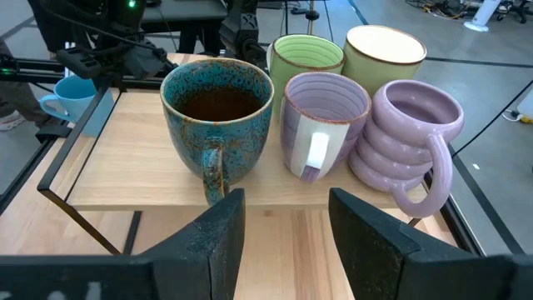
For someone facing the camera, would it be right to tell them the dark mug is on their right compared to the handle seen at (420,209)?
yes
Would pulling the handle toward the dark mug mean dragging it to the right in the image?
no
